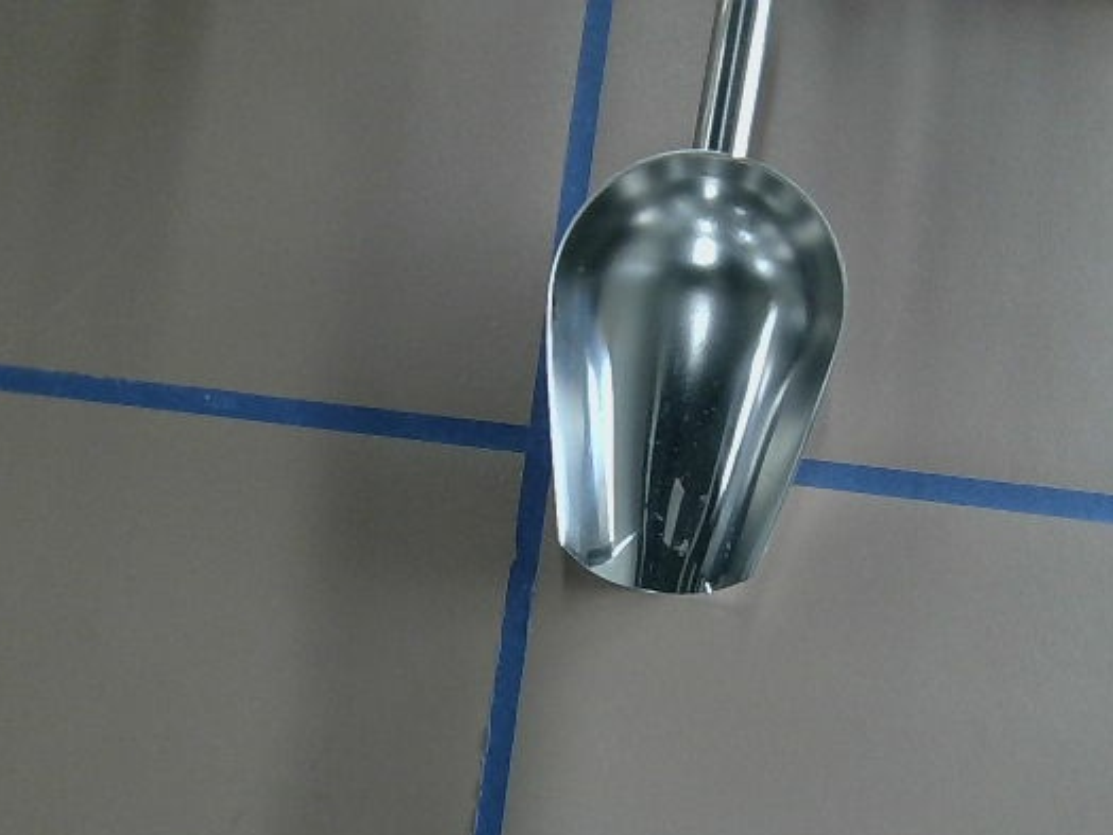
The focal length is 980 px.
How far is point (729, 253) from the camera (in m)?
0.32
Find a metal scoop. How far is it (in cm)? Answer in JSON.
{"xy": [695, 302], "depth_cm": 32.7}
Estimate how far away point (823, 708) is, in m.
0.35
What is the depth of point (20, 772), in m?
0.36
